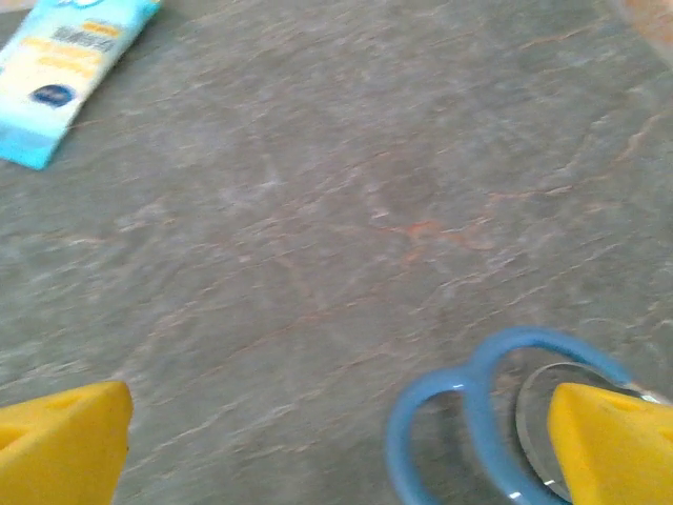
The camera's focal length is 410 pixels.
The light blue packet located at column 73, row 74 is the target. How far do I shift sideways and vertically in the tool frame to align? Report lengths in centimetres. 16.7 centimetres left, then 5.9 centimetres up
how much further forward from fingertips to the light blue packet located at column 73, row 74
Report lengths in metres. Approximately 0.207 metres
